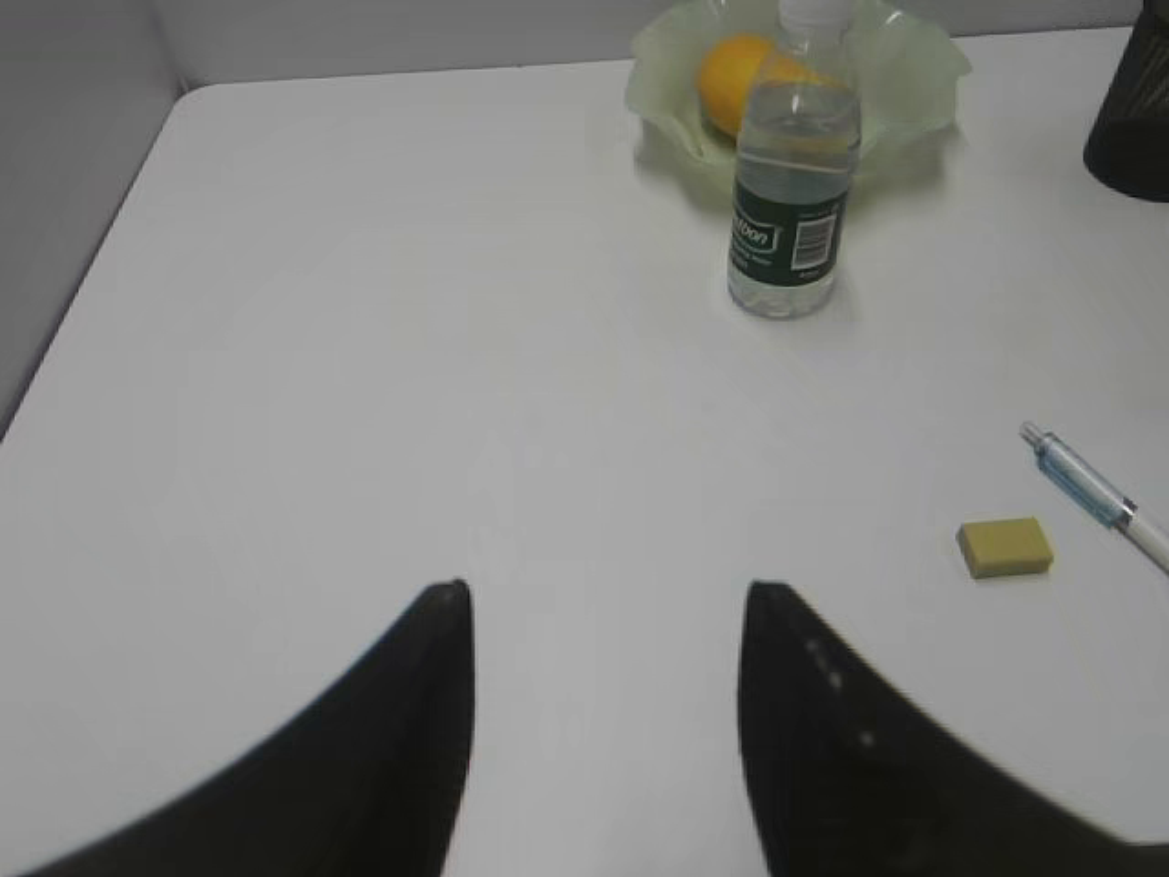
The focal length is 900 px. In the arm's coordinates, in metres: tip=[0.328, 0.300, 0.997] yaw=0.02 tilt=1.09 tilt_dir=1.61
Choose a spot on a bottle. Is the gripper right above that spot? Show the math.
Bottle: pixel (789, 203)
Going straight down, the gripper lands: below the image
Offset right in the image ≈ 0.089 m
Offset up in the image ≈ 0.311 m
Image right, in the arm's axes = (cos(yaw), sin(yaw)) = (cos(0.02), sin(0.02)) = (1.000, 0.020)
Image up, in the arm's axes = (-sin(yaw), cos(yaw)) = (-0.020, 1.000)
Move = offset right × image right + offset up × image up = 0.089 × (1.000, 0.020) + 0.311 × (-0.020, 1.000) = (0.083, 0.313) m
Goal = tip + move = (0.328, 0.300) + (0.083, 0.313) = (0.411, 0.613) m
Distance to move = √(0.083² + 0.313²) = 0.324 m
Lined up (within 0.02 m)? 0.324 ≥ 0.02, so no
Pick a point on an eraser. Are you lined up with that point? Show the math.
Eraser: pixel (1005, 545)
Going straight down, the gripper lands: below the image
Offset right in the image ≈ 0.167 m
Offset up in the image ≈ 0.159 m
Image right, in the arm's axes = (cos(yaw), sin(yaw)) = (cos(0.02), sin(0.02)) = (1.000, 0.020)
Image up, in the arm's axes = (-sin(yaw), cos(yaw)) = (-0.020, 1.000)
Move = offset right × image right + offset up × image up = 0.167 × (1.000, 0.020) + 0.159 × (-0.020, 1.000) = (0.164, 0.162) m
Goal = tip + move = (0.328, 0.300) + (0.164, 0.162) = (0.492, 0.462) m
Distance to move = √(0.164² + 0.162²) = 0.231 m
Lined up (within 0.02 m)? 0.231 ≥ 0.02, so no
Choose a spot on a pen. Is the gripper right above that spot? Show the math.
Pen: pixel (1096, 499)
Going straight down, the gripper lands: below the image
Offset right in the image ≈ 0.216 m
Offset up in the image ≈ 0.184 m
Image right, in the arm's axes = (cos(yaw), sin(yaw)) = (cos(0.02), sin(0.02)) = (1.000, 0.020)
Image up, in the arm's axes = (-sin(yaw), cos(yaw)) = (-0.020, 1.000)
Move = offset right × image right + offset up × image up = 0.216 × (1.000, 0.020) + 0.184 × (-0.020, 1.000) = (0.212, 0.188) m
Goal = tip + move = (0.328, 0.300) + (0.212, 0.188) = (0.540, 0.488) m
Distance to move = √(0.212² + 0.188²) = 0.283 m
Lined up (within 0.02 m)? 0.283 ≥ 0.02, so no
